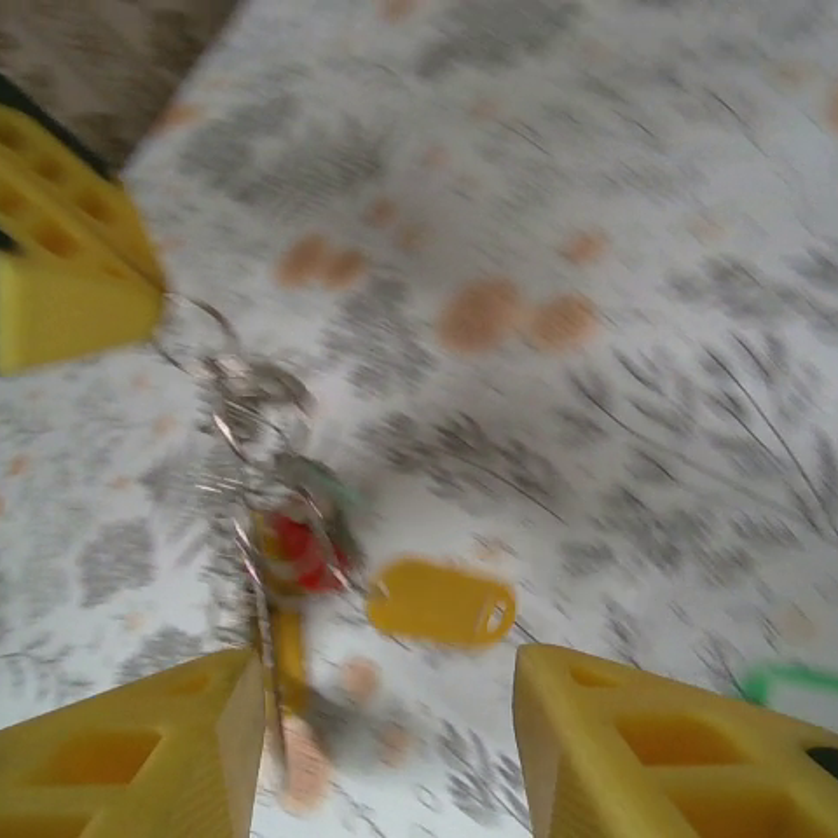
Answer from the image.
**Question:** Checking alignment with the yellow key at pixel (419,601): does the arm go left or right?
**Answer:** right

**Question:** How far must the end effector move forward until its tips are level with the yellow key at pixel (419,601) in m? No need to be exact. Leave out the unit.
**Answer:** 0.13

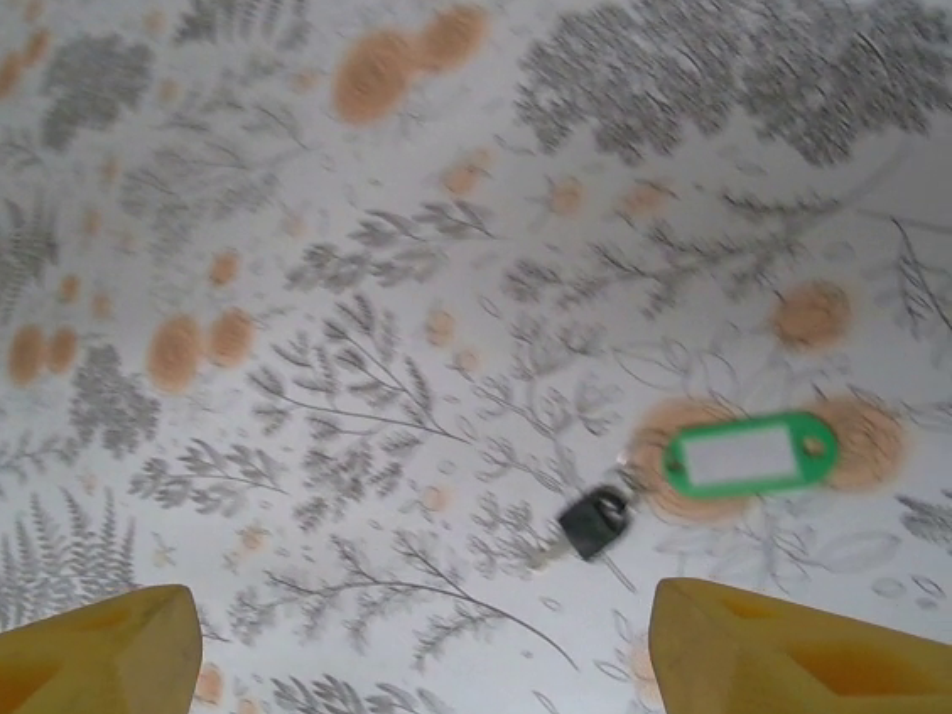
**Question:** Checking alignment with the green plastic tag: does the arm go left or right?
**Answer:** right

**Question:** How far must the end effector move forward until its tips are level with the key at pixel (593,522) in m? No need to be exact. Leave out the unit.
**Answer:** 0.11

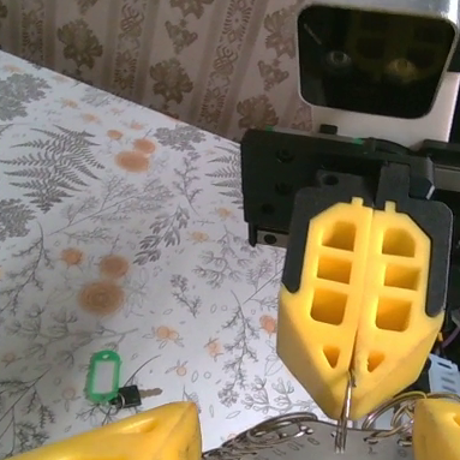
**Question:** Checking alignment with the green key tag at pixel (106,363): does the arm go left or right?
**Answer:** left

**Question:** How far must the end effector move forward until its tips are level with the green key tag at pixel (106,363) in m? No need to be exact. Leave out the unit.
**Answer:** 0.24

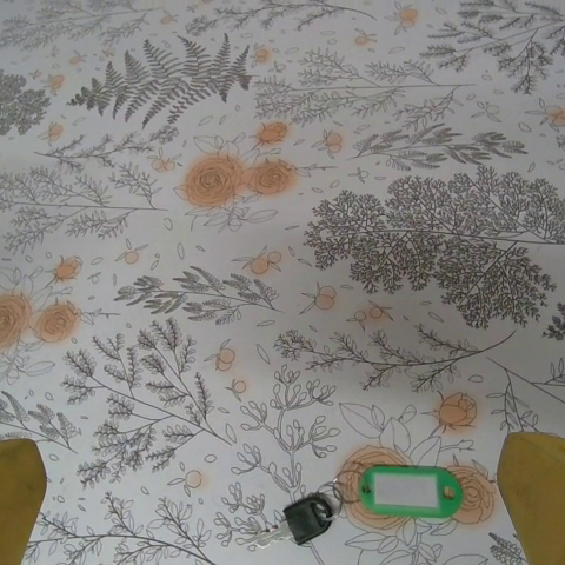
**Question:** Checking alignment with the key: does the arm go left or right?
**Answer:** right

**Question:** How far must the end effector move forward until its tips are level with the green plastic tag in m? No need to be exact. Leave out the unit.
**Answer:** 0.09

